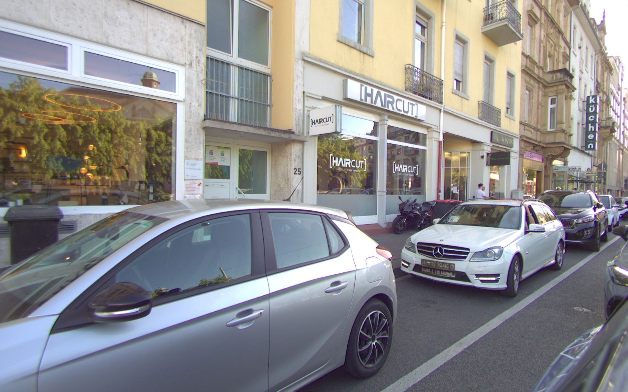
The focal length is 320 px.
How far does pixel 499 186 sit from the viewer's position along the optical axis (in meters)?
18.0

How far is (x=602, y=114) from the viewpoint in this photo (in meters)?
34.5

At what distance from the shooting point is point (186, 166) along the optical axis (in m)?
6.07

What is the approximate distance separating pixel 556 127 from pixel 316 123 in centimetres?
2069

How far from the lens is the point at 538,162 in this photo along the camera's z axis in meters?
20.2

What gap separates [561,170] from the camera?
78.3 ft

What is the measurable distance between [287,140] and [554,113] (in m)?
23.0

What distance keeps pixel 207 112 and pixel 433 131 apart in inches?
331

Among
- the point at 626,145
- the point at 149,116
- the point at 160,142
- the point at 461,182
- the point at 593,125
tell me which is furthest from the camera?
the point at 626,145

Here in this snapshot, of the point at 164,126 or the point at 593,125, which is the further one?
the point at 593,125

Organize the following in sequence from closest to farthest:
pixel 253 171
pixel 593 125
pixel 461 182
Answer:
pixel 253 171, pixel 461 182, pixel 593 125

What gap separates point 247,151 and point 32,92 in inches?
204

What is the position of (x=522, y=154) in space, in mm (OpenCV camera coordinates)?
(11994, -2049, 18283)

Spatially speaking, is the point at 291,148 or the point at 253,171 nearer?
the point at 291,148

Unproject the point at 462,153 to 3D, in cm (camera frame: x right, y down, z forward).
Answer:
(864, -214, 1834)

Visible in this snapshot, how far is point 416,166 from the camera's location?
38.1 ft

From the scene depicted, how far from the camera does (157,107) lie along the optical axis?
7.58 metres

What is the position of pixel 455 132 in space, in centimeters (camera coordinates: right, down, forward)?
(597, -235, 1327)

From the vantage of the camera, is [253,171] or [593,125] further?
[593,125]

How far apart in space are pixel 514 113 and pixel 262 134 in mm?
16129

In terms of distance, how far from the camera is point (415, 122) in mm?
11464

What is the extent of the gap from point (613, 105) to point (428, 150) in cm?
4464

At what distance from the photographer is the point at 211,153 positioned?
7290 millimetres
